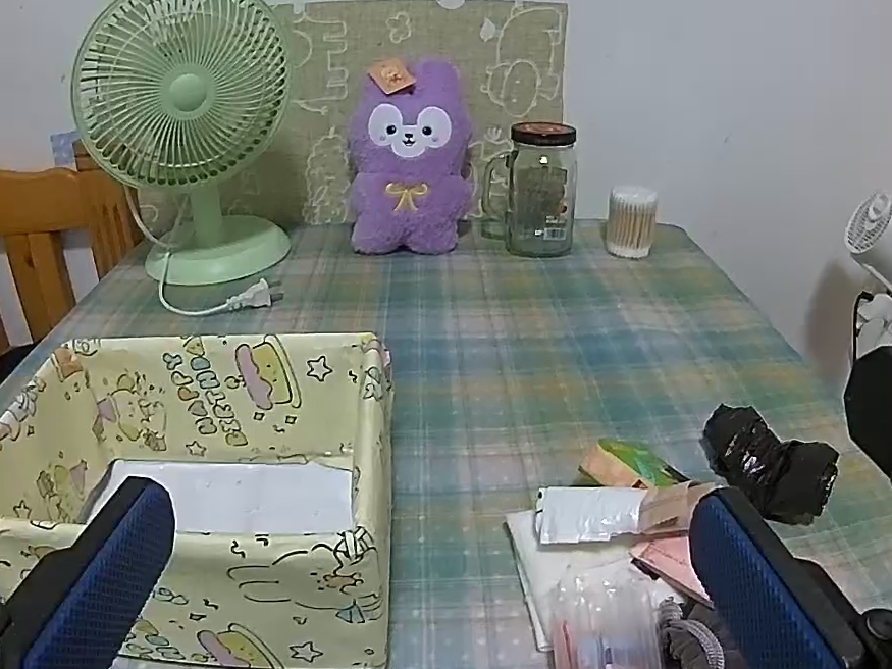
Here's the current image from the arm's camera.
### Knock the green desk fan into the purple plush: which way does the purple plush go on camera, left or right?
Right

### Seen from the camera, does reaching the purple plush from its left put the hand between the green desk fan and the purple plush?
Yes

